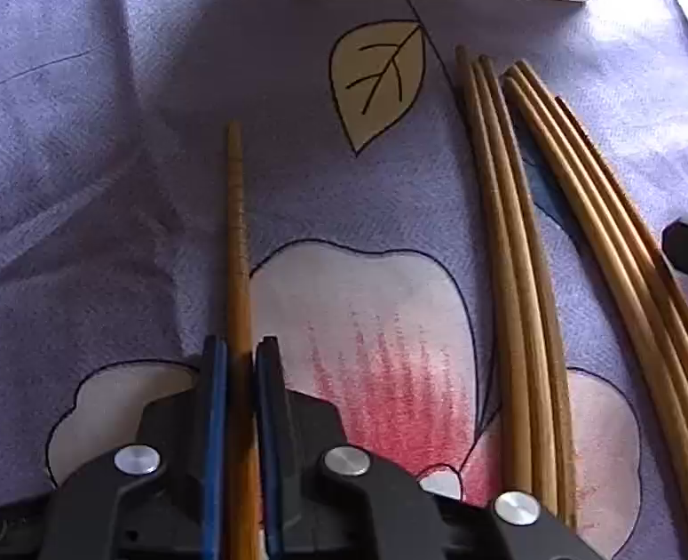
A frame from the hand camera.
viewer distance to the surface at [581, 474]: 14.5 centimetres
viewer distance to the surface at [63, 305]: 12.4 centimetres
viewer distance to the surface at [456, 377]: 14.3 centimetres
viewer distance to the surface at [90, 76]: 13.8 centimetres
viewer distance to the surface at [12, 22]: 13.7 centimetres
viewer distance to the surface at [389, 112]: 15.6 centimetres
